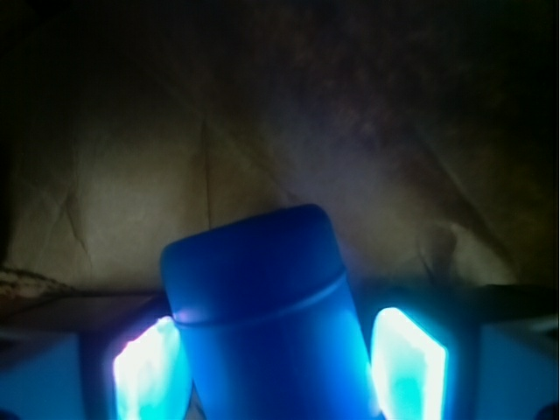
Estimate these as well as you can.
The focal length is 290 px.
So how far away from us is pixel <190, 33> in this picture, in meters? 0.055 m
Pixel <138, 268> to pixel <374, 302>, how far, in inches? 2.5 in
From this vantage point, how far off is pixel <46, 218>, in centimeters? 5.6 cm
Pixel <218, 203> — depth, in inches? 2.7 in
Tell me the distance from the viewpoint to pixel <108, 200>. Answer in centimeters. 6.1 cm
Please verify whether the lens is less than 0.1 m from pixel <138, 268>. Yes
